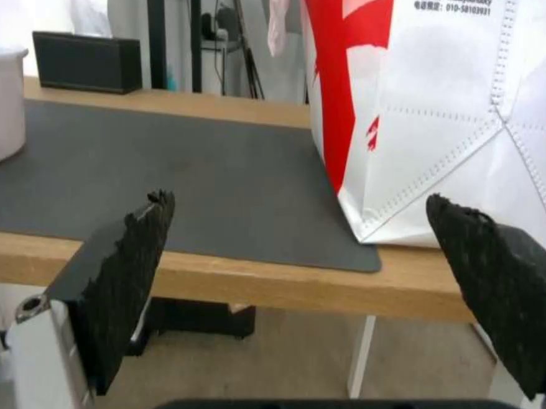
Q: Depth of the bag at (449,102) from the viewer?
A: 245mm
Q: Range to pixel (518,176)?
A: 258mm
Q: the depth at pixel (377,38)?
A: 243mm
Q: Need the closer of pixel (236,365) and pixel (287,296) to the camera.
A: pixel (287,296)
Q: How far into the scene is pixel (511,9), counting from the camera?
A: 225mm
Q: Nearer to camera: pixel (109,204), or pixel (454,95)?
A: pixel (454,95)
